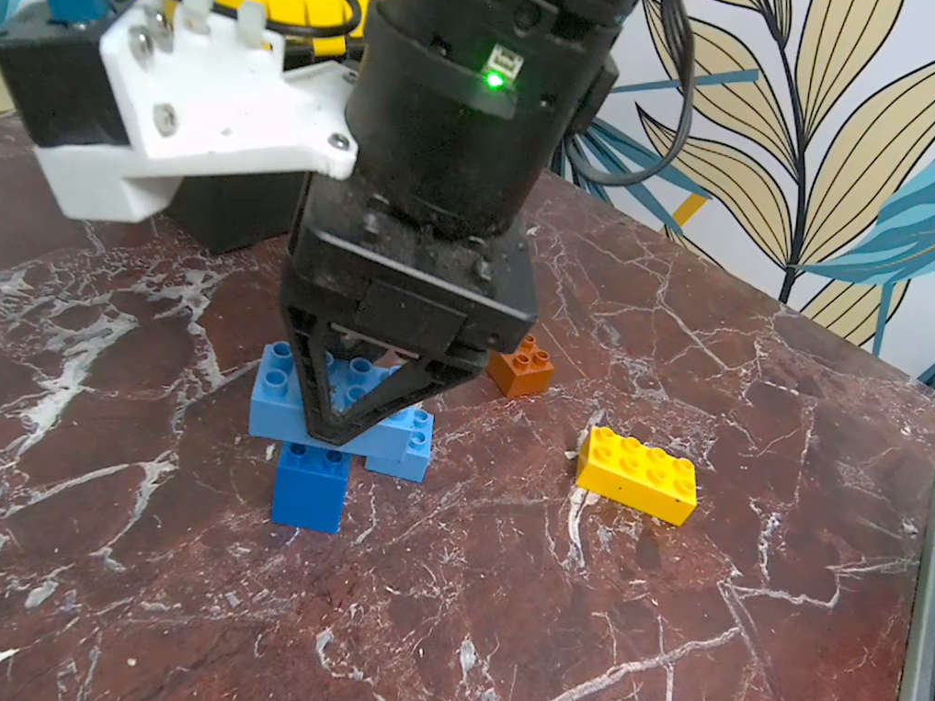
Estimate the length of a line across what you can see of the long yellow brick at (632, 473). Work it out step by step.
Actual span ~ 7.0 cm
Opposite edges: (578, 452), (697, 499)
Span in pixels = sqrt((697 - 578)**2 + (499 - 452)**2) = 128 px
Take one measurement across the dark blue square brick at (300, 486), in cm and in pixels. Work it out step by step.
Actual span ~ 3.3 cm
Opposite edges: (275, 481), (345, 495)
Span in pixels = sqrt((345 - 275)**2 + (495 - 481)**2) = 71 px
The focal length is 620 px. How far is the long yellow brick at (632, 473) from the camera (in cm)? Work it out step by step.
Distance = focal length * actual span / span in pixels = 620 * 7.0 / 128 = 33.9 cm
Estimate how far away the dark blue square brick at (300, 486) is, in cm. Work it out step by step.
Distance = focal length * actual span / span in pixels = 620 * 3.3 / 71 = 28.8 cm
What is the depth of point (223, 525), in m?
0.291
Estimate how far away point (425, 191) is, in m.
0.160
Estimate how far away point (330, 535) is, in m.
0.300
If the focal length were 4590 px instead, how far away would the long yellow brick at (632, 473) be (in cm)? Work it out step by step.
Distance = focal length * actual span / span in pixels = 4590 * 7.0 / 128 = 251.0 cm
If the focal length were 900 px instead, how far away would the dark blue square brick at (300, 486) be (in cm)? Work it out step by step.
Distance = focal length * actual span / span in pixels = 900 * 3.3 / 71 = 41.8 cm
